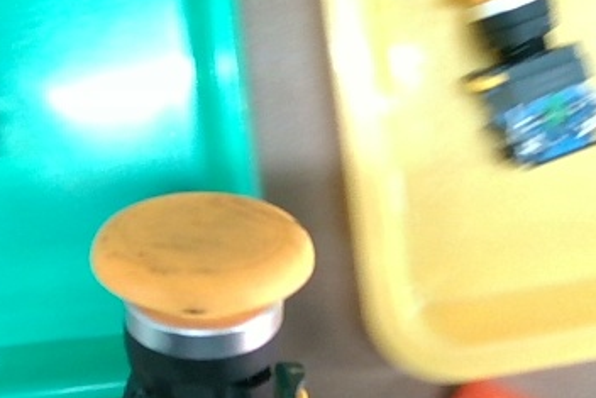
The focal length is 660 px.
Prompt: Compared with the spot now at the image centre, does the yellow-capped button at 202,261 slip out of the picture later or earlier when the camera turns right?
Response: earlier

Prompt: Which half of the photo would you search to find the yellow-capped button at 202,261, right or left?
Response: left

